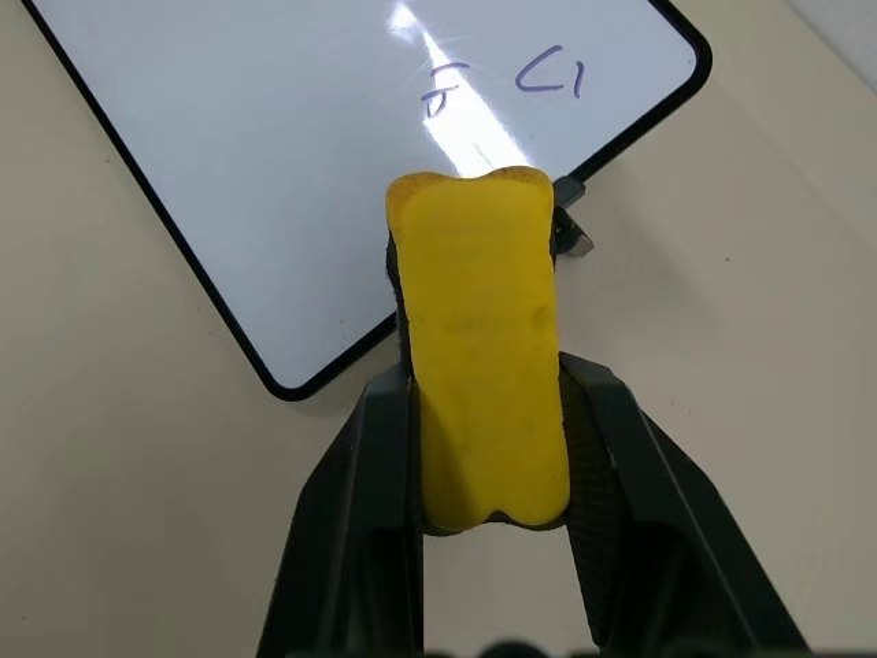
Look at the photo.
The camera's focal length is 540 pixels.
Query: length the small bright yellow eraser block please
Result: 0.055 metres
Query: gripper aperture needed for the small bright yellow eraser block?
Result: 0.023 metres
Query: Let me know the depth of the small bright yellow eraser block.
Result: 0.088 metres
